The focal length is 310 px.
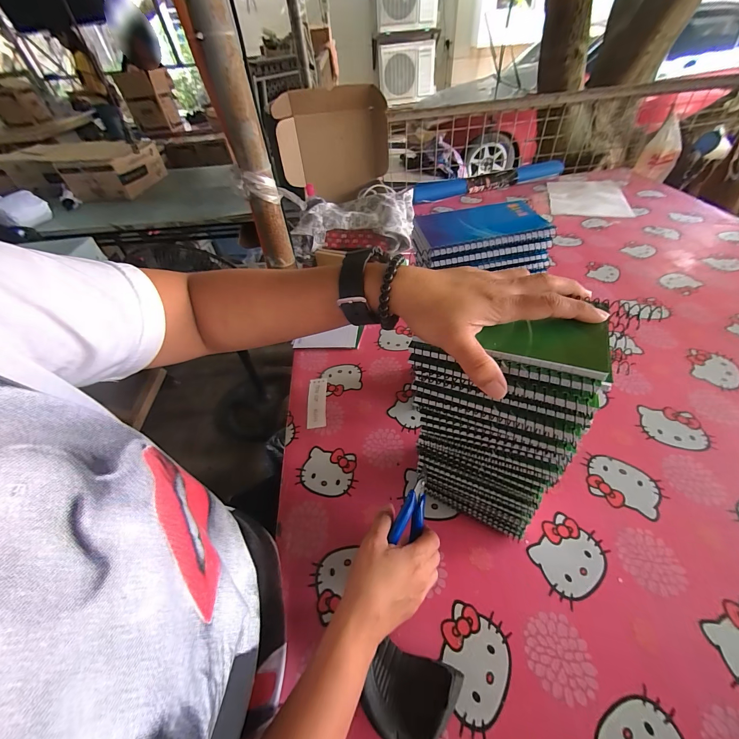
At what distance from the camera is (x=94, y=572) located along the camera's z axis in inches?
6.36

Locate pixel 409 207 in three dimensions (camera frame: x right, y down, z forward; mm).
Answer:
(115, -464, 892)

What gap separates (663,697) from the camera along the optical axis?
287 mm

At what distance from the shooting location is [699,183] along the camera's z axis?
1.203 meters

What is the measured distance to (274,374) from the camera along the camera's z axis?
1.687m

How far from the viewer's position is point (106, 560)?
0.551ft

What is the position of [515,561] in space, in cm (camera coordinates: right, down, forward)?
(17.3, 22.7, 37.0)

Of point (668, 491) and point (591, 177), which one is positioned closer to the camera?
point (668, 491)

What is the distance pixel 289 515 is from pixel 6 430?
12.76 inches

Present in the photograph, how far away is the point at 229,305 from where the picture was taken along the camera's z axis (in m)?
0.281

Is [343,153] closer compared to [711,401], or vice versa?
[711,401]

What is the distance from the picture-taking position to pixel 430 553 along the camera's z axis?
32.5cm

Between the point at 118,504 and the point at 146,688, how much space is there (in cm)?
9.1

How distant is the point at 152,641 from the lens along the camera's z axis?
0.164 metres

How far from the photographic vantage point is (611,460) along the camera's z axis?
43.6 centimetres

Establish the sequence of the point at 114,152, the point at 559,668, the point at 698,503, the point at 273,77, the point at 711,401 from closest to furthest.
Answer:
the point at 559,668 → the point at 698,503 → the point at 711,401 → the point at 114,152 → the point at 273,77

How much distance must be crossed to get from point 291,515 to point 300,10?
1.236 metres

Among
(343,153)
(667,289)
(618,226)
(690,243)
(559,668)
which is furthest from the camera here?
(343,153)

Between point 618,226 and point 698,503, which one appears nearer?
point 698,503

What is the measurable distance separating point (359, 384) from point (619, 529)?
1.351 ft

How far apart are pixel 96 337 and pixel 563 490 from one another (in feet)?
1.720

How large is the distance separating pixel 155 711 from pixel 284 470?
1.064 feet

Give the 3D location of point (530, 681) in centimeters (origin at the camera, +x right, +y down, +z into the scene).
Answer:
(15.5, 30.2, 30.2)
